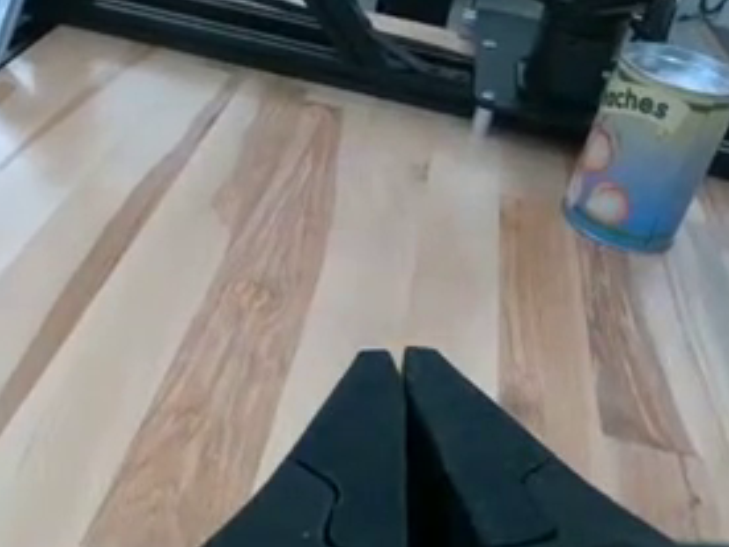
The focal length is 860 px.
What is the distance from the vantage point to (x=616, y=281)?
470 mm

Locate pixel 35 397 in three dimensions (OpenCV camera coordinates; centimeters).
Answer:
(-12.4, 4.7, 31.5)

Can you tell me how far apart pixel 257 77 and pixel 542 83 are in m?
0.198

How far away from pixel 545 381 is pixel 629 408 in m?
0.038

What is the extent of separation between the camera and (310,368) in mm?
362

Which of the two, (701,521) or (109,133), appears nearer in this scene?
(701,521)

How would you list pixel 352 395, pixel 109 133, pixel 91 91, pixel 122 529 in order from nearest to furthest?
1. pixel 352 395
2. pixel 122 529
3. pixel 109 133
4. pixel 91 91

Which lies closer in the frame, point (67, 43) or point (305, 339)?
point (305, 339)

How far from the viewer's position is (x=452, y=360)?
38.8 cm

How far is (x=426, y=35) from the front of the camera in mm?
710

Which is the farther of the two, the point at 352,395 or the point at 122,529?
the point at 122,529

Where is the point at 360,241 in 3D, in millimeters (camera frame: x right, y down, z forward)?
(-3, -17, 450)

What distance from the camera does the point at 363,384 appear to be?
9.4 cm

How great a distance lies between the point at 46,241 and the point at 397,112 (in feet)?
0.934

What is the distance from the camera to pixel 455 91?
0.600m

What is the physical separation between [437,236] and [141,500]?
0.774 feet

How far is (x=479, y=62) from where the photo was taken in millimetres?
630

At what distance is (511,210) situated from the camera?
51.4 centimetres

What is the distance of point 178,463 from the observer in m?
0.306

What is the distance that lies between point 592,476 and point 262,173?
0.248m

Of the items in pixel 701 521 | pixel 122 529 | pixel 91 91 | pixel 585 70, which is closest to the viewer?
pixel 122 529

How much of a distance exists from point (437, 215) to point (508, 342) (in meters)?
0.108

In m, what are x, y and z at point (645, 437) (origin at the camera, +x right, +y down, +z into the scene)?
(0.117, 0.069, 0.372)
